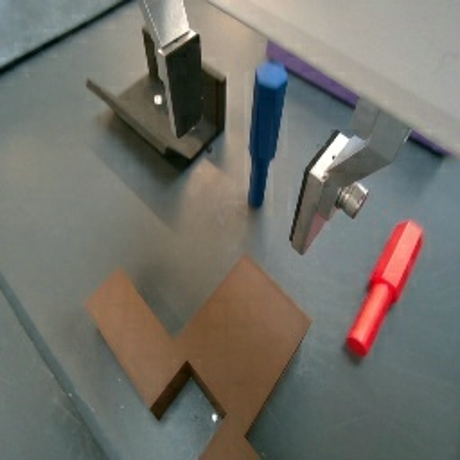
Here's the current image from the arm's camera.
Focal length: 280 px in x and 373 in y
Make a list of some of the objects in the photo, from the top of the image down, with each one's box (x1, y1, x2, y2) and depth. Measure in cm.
black plastic bracket: [86, 29, 226, 162], 32.3 cm
purple flat block: [266, 41, 451, 155], 35.5 cm
blue plastic peg: [248, 63, 288, 208], 18.6 cm
red plastic peg: [347, 221, 424, 356], 21.8 cm
brown flat block: [88, 257, 311, 460], 18.1 cm

